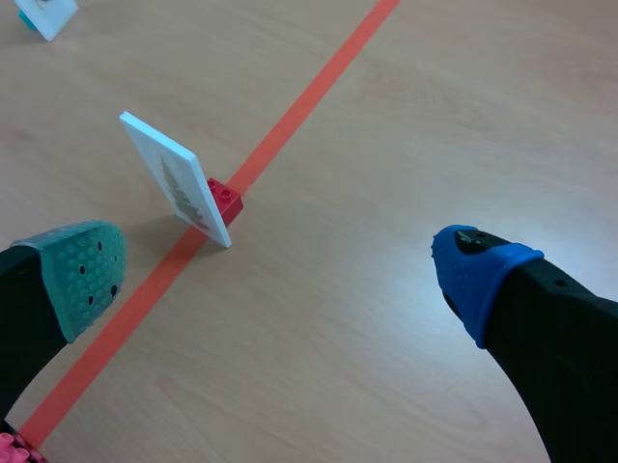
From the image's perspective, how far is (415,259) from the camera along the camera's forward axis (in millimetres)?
295

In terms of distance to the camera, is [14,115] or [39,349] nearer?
[39,349]

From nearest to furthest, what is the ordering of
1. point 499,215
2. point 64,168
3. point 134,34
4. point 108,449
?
point 108,449 → point 499,215 → point 64,168 → point 134,34

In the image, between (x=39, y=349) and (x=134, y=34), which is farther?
(x=134, y=34)

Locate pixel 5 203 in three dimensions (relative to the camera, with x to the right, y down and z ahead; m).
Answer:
(-0.277, -0.024, 0.333)

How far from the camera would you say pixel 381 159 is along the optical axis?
335mm

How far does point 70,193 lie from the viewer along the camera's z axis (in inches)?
13.18

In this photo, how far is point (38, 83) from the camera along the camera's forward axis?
39.4 cm

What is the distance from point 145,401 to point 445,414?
0.671 ft

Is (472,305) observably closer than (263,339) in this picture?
Yes

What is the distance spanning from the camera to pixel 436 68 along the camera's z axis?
37.9cm

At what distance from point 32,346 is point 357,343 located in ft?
0.712

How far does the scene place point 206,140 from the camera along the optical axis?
0.353 metres

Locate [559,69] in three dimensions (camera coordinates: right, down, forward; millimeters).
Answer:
(243, -159, 370)

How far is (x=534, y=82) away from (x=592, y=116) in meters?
0.061

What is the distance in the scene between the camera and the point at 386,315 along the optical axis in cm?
27.7

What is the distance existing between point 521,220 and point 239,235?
0.230 m

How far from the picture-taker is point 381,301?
11.11 inches

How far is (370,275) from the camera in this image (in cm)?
29.1

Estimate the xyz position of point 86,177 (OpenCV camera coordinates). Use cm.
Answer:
(-20.8, -4.7, 34.1)

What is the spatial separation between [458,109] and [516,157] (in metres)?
0.070

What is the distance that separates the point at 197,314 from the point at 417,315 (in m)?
0.164

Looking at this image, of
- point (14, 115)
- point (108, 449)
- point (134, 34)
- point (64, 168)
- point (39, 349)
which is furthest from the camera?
point (134, 34)
